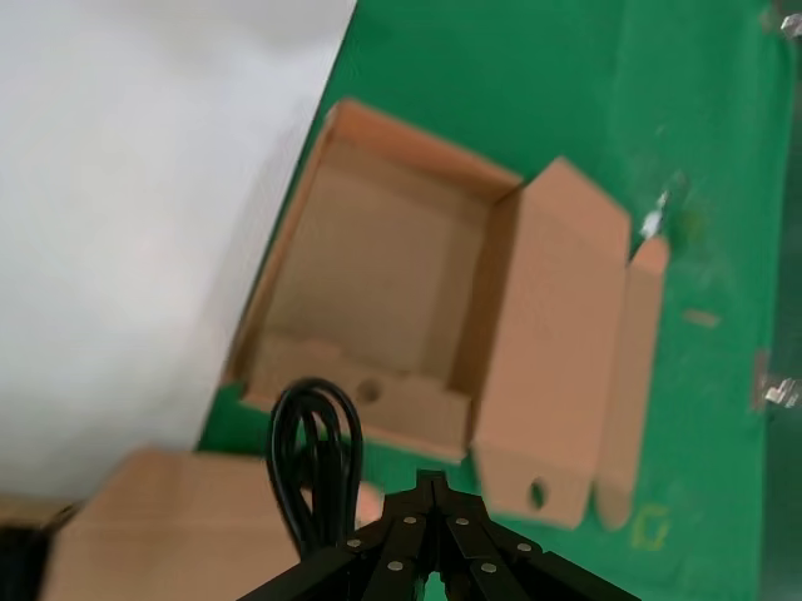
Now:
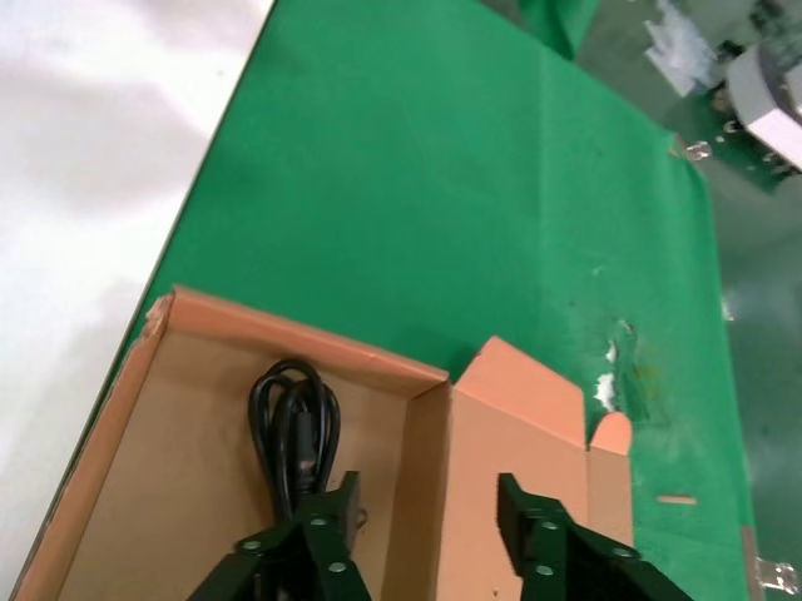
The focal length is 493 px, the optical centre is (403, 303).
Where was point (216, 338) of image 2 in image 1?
[362, 144]
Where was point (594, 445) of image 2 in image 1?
[634, 263]
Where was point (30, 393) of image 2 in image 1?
[256, 163]
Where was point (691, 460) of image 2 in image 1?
[720, 291]
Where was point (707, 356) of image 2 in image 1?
[756, 213]
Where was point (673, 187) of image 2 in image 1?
[757, 58]
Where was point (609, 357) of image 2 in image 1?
[661, 200]
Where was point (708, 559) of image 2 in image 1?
[719, 364]
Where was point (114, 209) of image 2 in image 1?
[296, 49]
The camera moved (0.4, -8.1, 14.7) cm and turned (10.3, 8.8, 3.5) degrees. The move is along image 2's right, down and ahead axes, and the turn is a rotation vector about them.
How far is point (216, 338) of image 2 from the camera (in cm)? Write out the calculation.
Same point in image 1: (362, 144)
Lens distortion: small
Corrected for the turn = (362, 144) rotated by (-10.3, -8.8, -3.5) degrees = (280, 240)
Shift in y = 240 - 338 = -98 px
Pixels from centre = 240 - 303 = -63 px
Depth = (focal length * move down - pixels from centre * move ahead) / shift = (493 * (-8.1) - (-63) * 14.7) / (-98) = (-3993.3 - (-926.1)) / (-98) = -3067.2 / (-98) = 31.3 cm
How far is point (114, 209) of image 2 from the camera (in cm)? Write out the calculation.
Same point in image 1: (296, 49)
Lens distortion: small
Corrected for the turn = (296, 49) rotated by (-10.3, -8.8, -3.5) degrees = (212, 153)
Shift in x = 212 - 114 = 98 px
Pixels from centre = 212 - 403 = -191 px
Depth = (focal length * move right - pixels from centre * move ahead) / shift = (493 * 0.4 - (-191) * 14.7) / 98 = (197.2 - (-2807.7)) / 98 = 3004.9 / 98 = 30.7 cm
